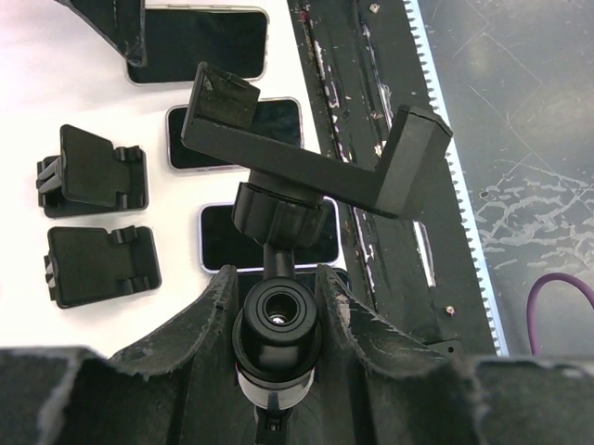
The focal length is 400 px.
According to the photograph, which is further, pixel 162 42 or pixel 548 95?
pixel 548 95

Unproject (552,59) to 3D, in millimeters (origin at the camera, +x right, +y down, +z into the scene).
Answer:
(292, -186, 465)

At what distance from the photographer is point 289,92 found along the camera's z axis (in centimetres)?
45.7

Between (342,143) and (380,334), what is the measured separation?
38.5cm

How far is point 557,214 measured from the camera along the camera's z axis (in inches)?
17.58

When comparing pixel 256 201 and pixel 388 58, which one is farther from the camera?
pixel 388 58

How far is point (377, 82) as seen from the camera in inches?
18.02

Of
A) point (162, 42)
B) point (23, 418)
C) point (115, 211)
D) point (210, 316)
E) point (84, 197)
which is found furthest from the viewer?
point (115, 211)

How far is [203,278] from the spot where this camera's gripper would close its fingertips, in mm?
302

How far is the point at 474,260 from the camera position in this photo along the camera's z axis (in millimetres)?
440

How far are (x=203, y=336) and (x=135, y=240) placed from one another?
1.209ft

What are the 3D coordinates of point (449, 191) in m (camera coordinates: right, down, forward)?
(0.167, -0.034, 0.446)

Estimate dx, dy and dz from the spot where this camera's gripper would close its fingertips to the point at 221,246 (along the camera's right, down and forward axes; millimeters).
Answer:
(-74, 6, 279)

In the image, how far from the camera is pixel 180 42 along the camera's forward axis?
40.7 centimetres

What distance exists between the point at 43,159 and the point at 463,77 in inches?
18.95

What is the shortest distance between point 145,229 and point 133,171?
6.6cm

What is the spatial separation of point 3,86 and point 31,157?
0.301ft

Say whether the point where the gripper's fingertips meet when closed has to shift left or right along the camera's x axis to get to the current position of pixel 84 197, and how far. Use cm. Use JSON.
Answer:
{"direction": "left", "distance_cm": 18.8}

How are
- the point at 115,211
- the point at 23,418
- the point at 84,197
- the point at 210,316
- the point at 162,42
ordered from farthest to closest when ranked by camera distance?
the point at 115,211 > the point at 162,42 > the point at 84,197 > the point at 210,316 > the point at 23,418

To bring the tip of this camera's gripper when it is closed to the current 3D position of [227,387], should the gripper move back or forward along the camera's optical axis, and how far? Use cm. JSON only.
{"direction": "back", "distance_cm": 5.9}

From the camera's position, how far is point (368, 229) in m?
0.443

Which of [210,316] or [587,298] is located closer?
[210,316]

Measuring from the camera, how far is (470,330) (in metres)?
0.431

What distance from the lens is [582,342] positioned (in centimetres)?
43.4

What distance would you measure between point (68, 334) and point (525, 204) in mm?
519

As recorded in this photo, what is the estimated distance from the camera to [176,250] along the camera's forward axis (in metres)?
0.435

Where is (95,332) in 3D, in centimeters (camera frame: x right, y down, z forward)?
(-21.9, 11.9, 42.4)
